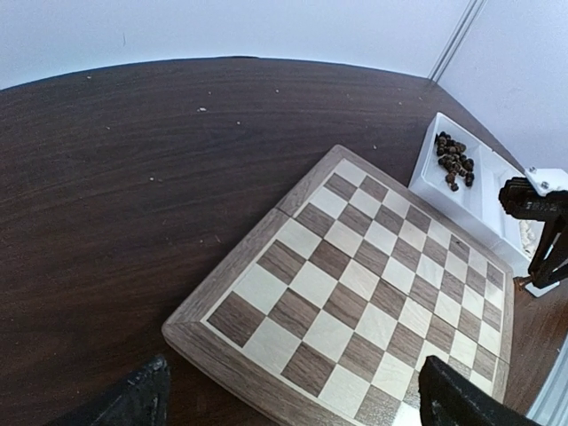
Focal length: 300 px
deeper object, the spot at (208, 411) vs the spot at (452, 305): The spot at (452, 305)
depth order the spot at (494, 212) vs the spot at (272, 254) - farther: The spot at (494, 212)
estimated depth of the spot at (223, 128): 354 millimeters
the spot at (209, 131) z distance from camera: 344 millimeters
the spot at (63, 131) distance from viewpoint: 281 millimeters
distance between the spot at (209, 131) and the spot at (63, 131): 190 millimeters
